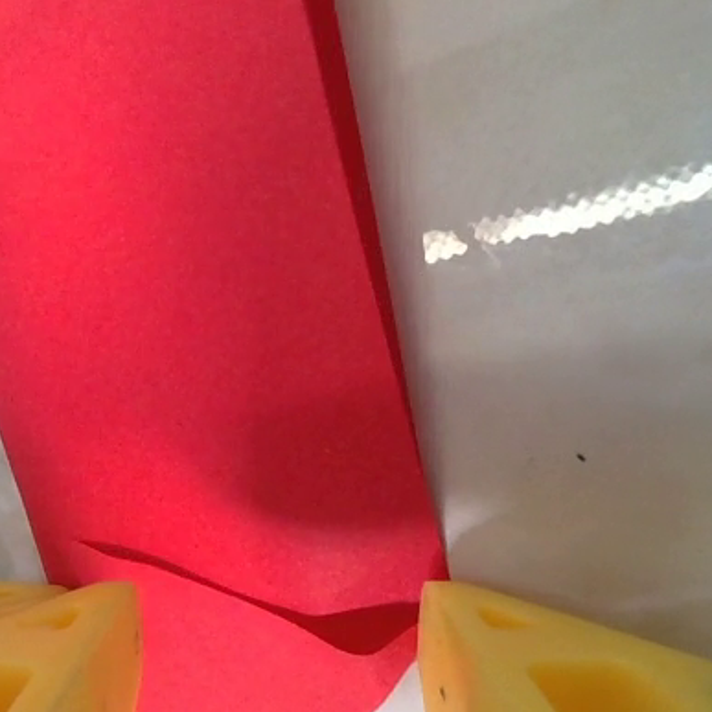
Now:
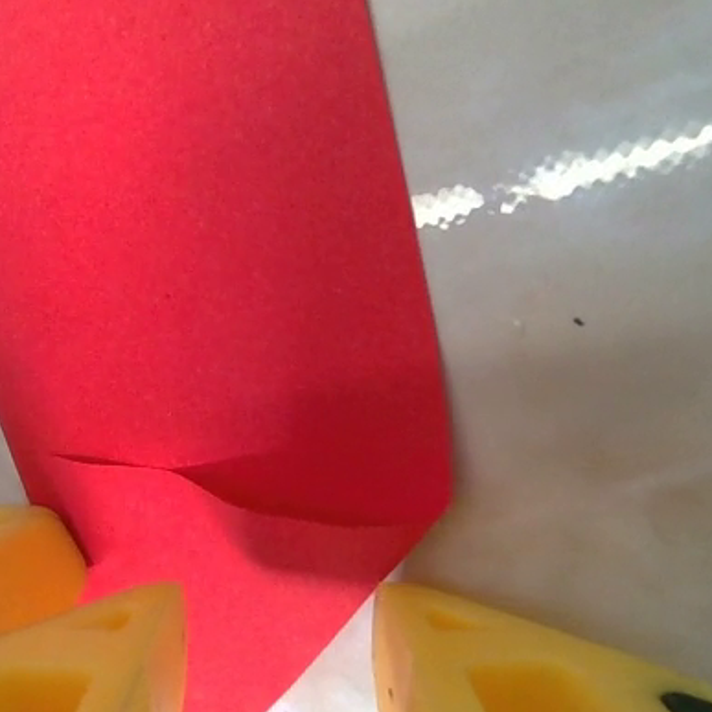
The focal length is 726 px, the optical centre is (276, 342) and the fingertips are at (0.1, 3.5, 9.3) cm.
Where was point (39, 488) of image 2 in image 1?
[57, 567]
